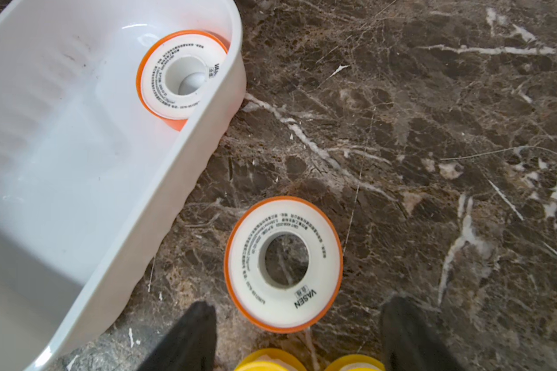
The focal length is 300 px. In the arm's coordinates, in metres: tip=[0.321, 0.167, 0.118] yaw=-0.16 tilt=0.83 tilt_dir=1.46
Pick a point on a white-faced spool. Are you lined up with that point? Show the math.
White-faced spool: at (284, 265)
Where the gripper would land if lowered straight down: (306, 293)
Offset right in the image ≈ -0.016 m
Offset up in the image ≈ 0.015 m
Image right, in the arm's axes = (cos(yaw), sin(yaw)) = (cos(-0.16), sin(-0.16)) = (0.987, -0.159)
Image up, in the arm's axes = (-sin(yaw), cos(yaw)) = (0.159, 0.987)
Move = offset right × image right + offset up × image up = -0.016 × (0.987, -0.159) + 0.015 × (0.159, 0.987) = (-0.013, 0.017) m
New position = tip + move = (0.321, 0.167) + (-0.013, 0.017) = (0.308, 0.184) m
Length of the move = √((-0.013)² + 0.017²) = 0.021 m
Lined up (within 0.02 m)? 0.021 ≥ 0.02, so no
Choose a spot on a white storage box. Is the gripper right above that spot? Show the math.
White storage box: at (25, 139)
Where the gripper would land if lowered straight down: (306, 293)
Offset right in the image ≈ -0.219 m
Offset up in the image ≈ 0.098 m
Image right, in the arm's axes = (cos(yaw), sin(yaw)) = (cos(-0.16), sin(-0.16)) = (0.987, -0.159)
Image up, in the arm's axes = (-sin(yaw), cos(yaw)) = (0.159, 0.987)
Move = offset right × image right + offset up × image up = -0.219 × (0.987, -0.159) + 0.098 × (0.159, 0.987) = (-0.201, 0.132) m
New position = tip + move = (0.321, 0.167) + (-0.201, 0.132) = (0.120, 0.299) m
Length of the move = √((-0.201)² + 0.132²) = 0.240 m
Lined up (within 0.02 m)? 0.240 ≥ 0.02, so no
